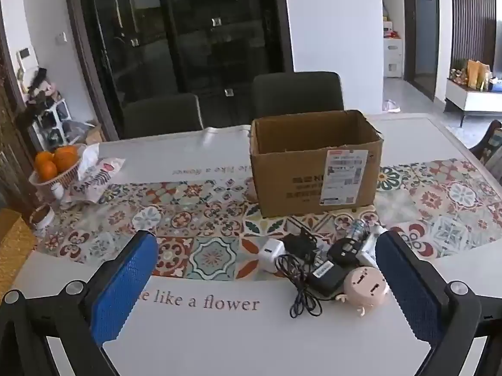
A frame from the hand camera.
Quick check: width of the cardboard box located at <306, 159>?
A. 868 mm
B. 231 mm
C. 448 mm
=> B
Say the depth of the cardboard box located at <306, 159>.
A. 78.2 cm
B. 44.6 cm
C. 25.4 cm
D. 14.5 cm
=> B
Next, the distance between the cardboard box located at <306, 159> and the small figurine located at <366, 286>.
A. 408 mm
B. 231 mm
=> B
